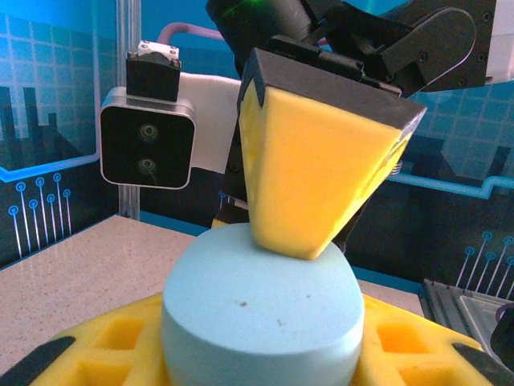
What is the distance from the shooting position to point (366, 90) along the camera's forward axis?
90mm

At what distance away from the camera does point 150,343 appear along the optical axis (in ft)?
0.195

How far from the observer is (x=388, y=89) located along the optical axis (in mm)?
125

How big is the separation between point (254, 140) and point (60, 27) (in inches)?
26.16

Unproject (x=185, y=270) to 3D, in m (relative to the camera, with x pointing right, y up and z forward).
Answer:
(-0.014, -0.015, 0.060)

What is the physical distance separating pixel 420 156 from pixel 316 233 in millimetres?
613

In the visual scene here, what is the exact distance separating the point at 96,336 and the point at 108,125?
10.0 cm

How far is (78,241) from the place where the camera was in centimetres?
64.0

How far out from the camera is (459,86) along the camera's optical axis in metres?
0.196

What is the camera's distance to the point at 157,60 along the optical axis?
141 mm

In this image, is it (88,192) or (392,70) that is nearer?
(392,70)

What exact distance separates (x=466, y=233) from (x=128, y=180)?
0.663 meters

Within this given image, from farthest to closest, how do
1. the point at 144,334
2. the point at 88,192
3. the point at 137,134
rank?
the point at 88,192 → the point at 137,134 → the point at 144,334

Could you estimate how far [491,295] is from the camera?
0.621m

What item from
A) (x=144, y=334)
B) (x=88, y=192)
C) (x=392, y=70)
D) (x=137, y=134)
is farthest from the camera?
(x=88, y=192)

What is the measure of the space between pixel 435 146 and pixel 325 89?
1.977 ft

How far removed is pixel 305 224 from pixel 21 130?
0.635 meters

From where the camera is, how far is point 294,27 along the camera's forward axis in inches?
7.27

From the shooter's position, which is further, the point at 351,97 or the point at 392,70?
the point at 392,70

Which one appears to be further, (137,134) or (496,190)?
(496,190)

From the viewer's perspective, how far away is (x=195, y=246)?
0.071 metres

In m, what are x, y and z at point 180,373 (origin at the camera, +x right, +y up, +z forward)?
(-0.013, -0.029, 0.051)

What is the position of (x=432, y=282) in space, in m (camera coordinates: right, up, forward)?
(0.366, -0.188, 0.647)
